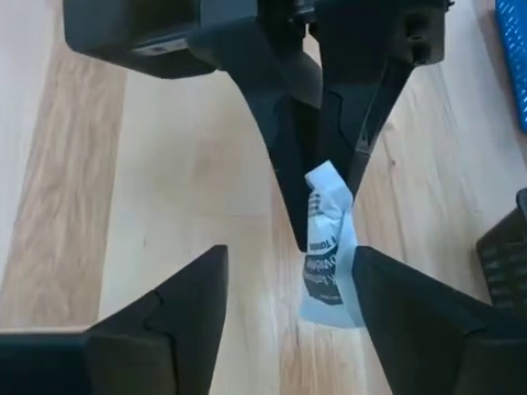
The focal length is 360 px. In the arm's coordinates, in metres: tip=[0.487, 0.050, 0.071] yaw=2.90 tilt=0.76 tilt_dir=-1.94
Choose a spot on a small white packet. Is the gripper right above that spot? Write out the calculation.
Small white packet: pixel (329, 263)
Where the gripper would land: (258, 293)
Offset right in the picture ~ 0.013 m
Offset up in the picture ~ -0.001 m
Picture right, in the arm's axes = (cos(yaw), sin(yaw)) = (cos(2.90), sin(2.90)) = (-0.971, 0.239)
Picture up, in the arm's axes = (-sin(yaw), cos(yaw)) = (-0.239, -0.971)
Move = offset right * picture right + offset up * picture up = 0.013 * (-0.971, 0.239) + (-0.001) * (-0.239, -0.971) = (-0.012, 0.004) m
Goal = tip + move = (0.487, 0.050) + (-0.012, 0.004) = (0.475, 0.054) m
Length of the move = sqrt((-0.012)**2 + 0.004**2) = 0.013 m
Lined up (within 0.02 m)? 0.013 < 0.02, so yes
